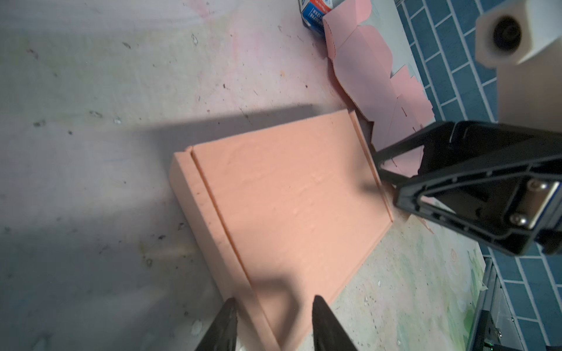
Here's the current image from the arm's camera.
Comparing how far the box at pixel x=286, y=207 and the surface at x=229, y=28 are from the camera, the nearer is the box at pixel x=286, y=207.
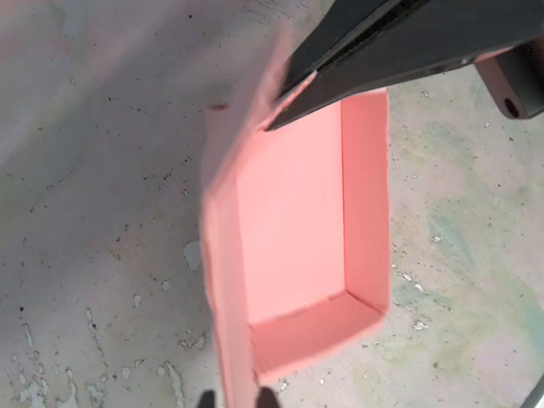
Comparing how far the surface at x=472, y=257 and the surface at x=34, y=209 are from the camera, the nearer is the surface at x=34, y=209.
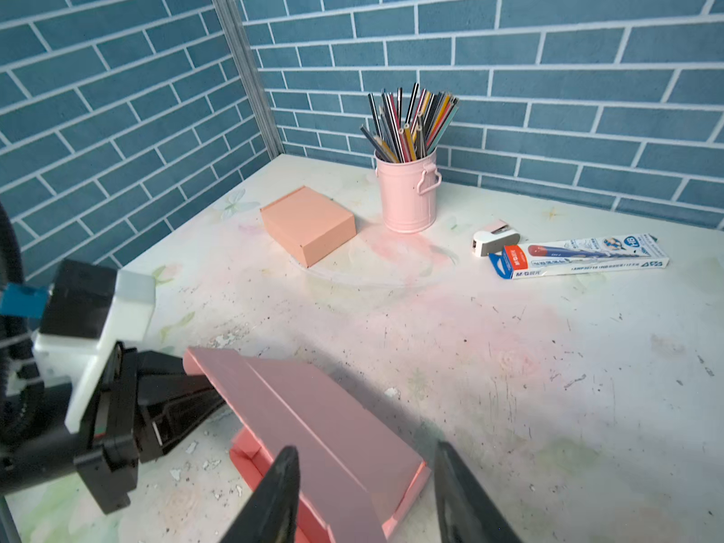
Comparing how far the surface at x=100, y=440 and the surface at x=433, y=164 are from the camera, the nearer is the surface at x=100, y=440.
